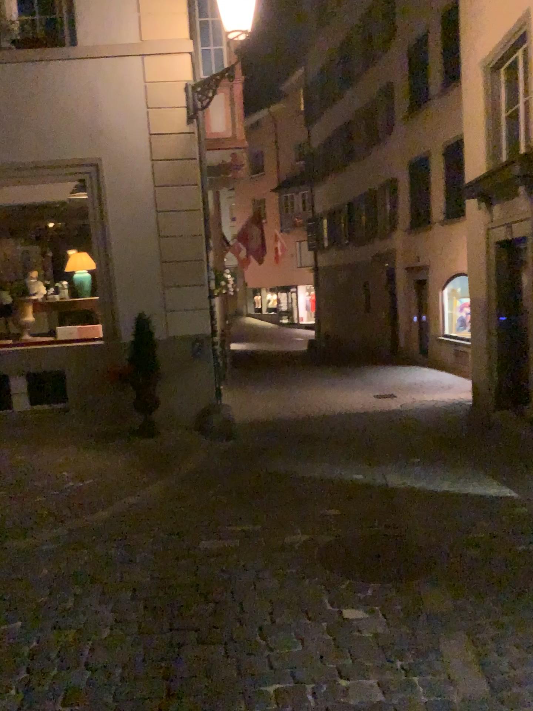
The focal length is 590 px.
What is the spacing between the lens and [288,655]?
102 inches

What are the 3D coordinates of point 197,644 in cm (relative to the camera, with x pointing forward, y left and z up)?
(270, 31, -135)

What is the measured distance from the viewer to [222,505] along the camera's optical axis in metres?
4.71

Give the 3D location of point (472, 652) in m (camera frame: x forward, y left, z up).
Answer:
(2.59, -0.90, -1.33)

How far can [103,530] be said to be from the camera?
13.9ft

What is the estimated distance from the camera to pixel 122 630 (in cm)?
284

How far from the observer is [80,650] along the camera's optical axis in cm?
268

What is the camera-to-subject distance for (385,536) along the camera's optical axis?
13.1 feet

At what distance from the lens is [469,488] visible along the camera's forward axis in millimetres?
4652

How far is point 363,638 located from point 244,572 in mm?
950

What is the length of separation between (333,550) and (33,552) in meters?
1.94

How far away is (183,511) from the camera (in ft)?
15.2

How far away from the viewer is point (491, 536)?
12.6 ft

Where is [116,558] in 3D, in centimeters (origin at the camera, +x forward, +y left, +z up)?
(370, 93, -132)
